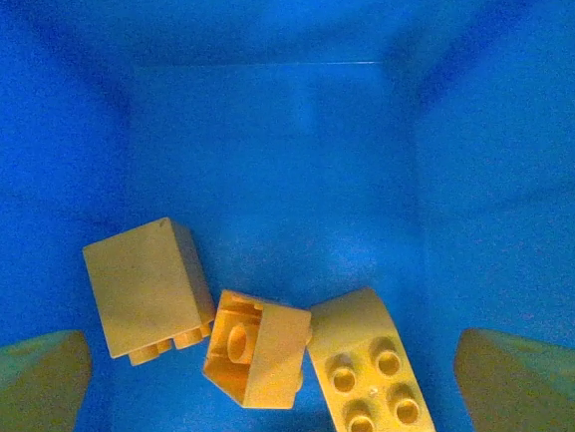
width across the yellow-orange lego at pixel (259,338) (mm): 31
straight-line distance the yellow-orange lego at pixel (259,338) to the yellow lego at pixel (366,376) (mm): 40
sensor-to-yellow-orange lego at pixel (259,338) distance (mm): 124
